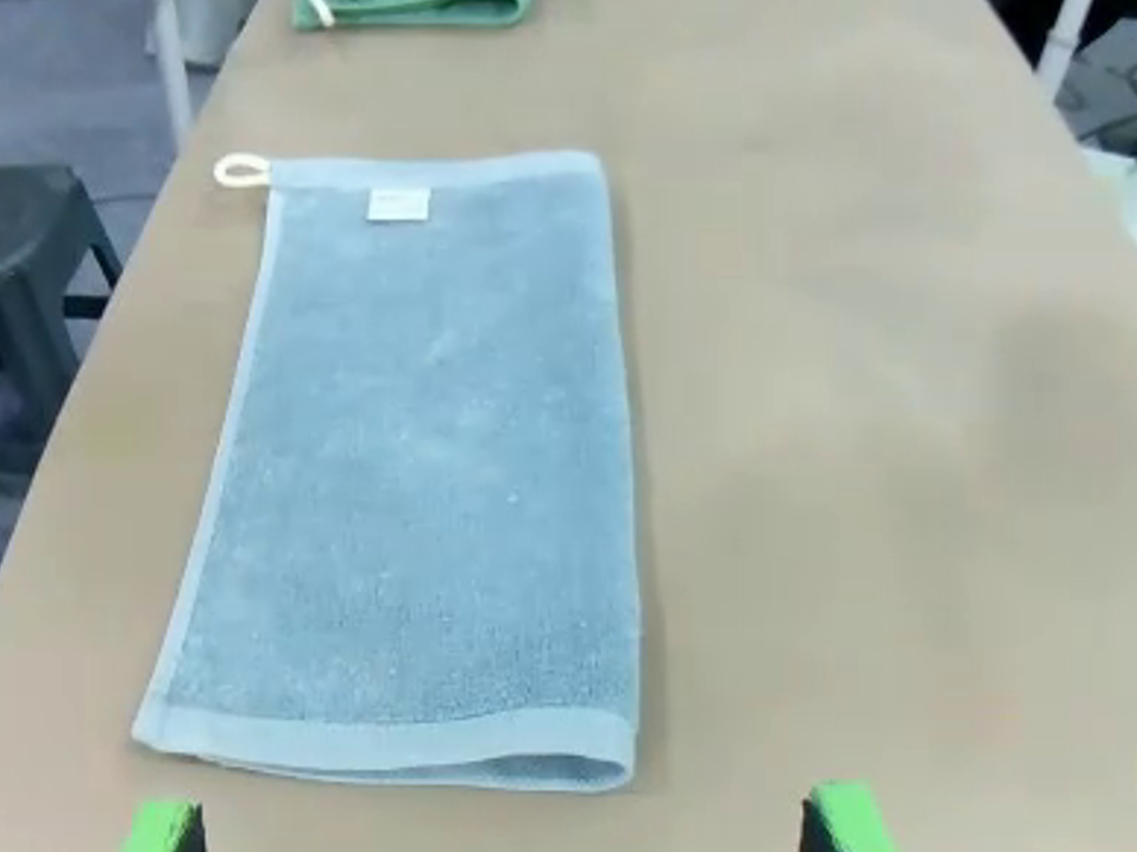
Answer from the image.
the grey towel real width (mm): 181
the grey towel distance from viewpoint (mm): 447
